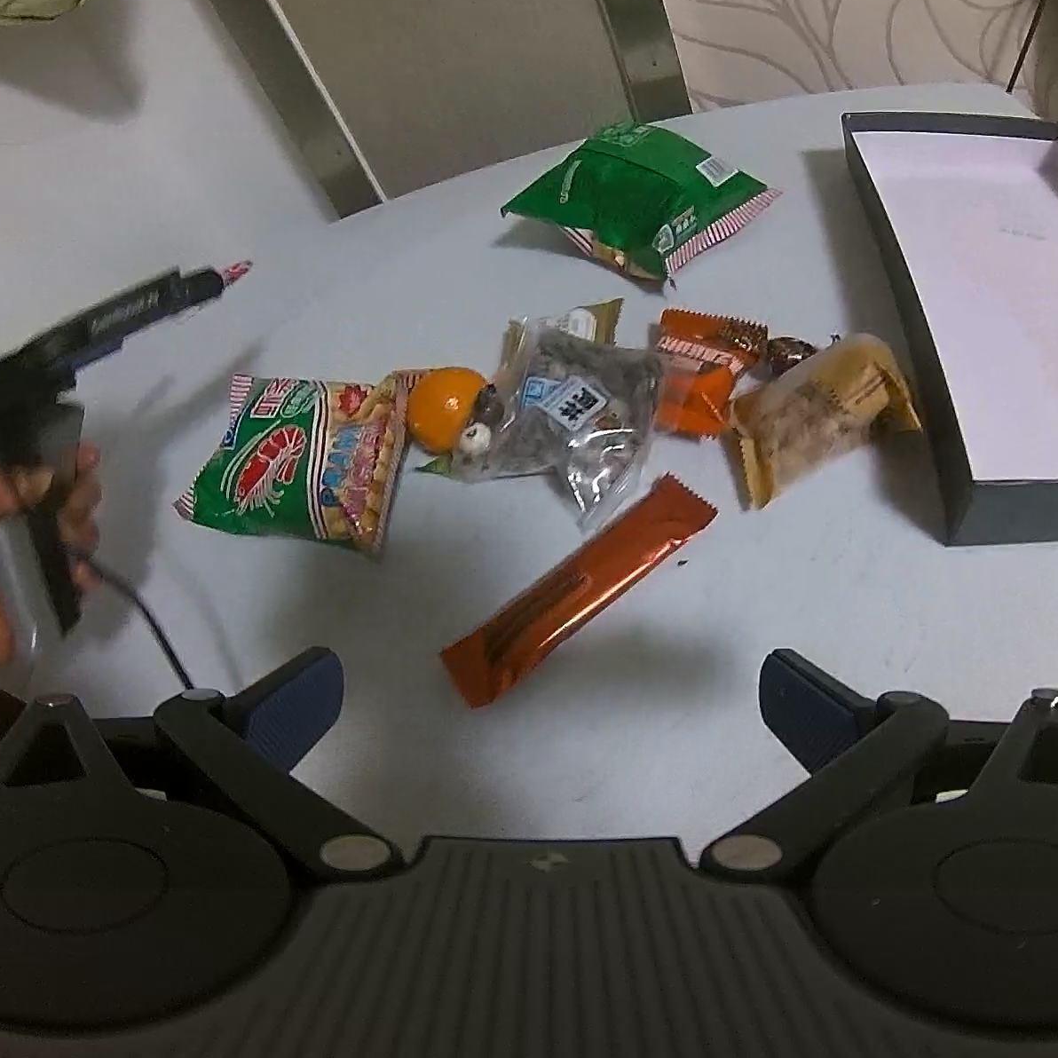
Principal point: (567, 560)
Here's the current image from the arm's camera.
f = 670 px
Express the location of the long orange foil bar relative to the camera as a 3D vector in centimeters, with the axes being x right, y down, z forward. (1.0, 3.3, 25.3)
